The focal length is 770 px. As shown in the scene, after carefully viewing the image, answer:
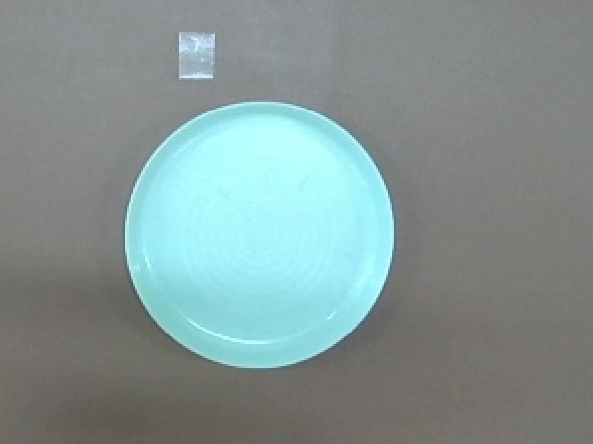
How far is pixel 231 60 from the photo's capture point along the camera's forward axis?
53.6 cm

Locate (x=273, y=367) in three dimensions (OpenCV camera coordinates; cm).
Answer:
(-1.7, 10.5, 55.2)

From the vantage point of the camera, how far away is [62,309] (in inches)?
21.30

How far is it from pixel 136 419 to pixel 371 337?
0.605ft

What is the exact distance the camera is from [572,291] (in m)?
0.581

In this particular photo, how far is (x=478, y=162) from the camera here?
1.848 ft

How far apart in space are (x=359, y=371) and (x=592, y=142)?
225 millimetres

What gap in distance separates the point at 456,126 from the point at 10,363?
359mm

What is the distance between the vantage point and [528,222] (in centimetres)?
57.2

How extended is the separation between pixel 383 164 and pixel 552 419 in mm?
232

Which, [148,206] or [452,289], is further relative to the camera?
[452,289]

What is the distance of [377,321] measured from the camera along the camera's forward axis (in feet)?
1.866

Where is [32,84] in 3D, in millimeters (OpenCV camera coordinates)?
(-180, -94, 522)

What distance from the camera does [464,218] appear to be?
567 millimetres

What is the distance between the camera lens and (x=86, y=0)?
52.1 centimetres

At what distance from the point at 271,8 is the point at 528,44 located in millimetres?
174

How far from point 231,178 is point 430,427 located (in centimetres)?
23.8

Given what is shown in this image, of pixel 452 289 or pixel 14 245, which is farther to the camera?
pixel 452 289

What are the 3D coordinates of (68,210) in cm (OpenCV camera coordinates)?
(-16.1, -0.9, 53.4)

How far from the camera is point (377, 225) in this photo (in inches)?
21.77
